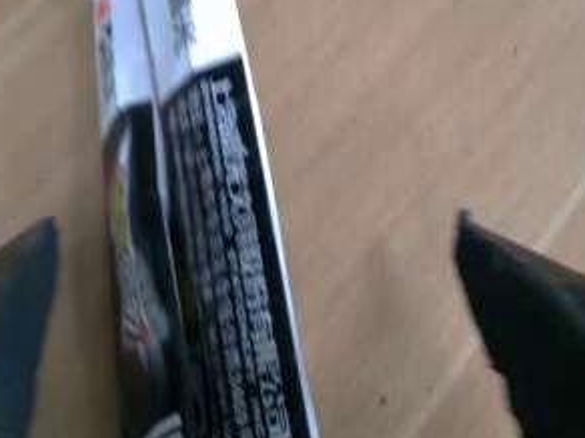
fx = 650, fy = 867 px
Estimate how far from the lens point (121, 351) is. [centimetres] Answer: Depth: 14.7 centimetres.
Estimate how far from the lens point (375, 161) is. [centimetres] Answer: Depth: 17.9 centimetres.
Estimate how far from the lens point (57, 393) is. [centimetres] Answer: Depth: 14.5 centimetres.
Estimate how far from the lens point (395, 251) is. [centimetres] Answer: Depth: 17.0 centimetres.
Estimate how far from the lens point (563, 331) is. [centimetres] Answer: Depth: 10.8 centimetres.
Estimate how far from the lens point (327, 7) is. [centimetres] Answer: Depth: 19.5 centimetres.
